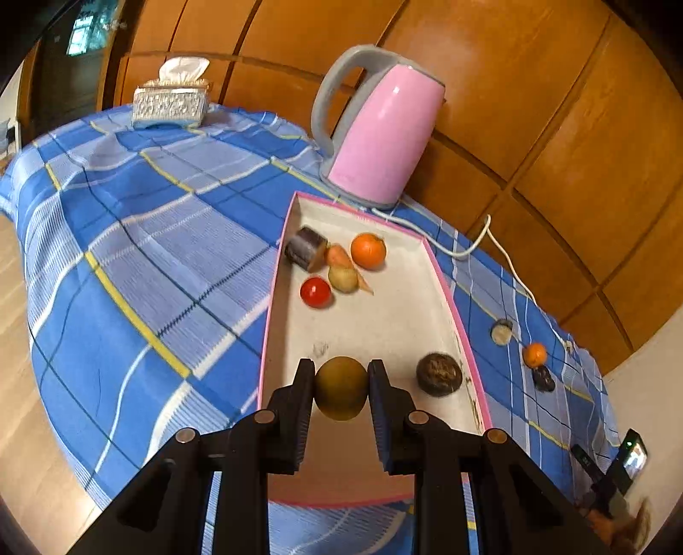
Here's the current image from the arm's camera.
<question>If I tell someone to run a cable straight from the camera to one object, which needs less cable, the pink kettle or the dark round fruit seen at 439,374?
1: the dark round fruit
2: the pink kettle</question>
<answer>1</answer>
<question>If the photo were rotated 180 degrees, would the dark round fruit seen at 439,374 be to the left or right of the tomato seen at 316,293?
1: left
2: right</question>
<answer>1</answer>
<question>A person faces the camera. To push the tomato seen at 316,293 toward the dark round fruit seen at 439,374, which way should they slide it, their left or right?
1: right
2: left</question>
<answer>2</answer>
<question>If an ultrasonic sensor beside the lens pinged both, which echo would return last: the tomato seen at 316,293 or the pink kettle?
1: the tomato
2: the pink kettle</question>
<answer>2</answer>
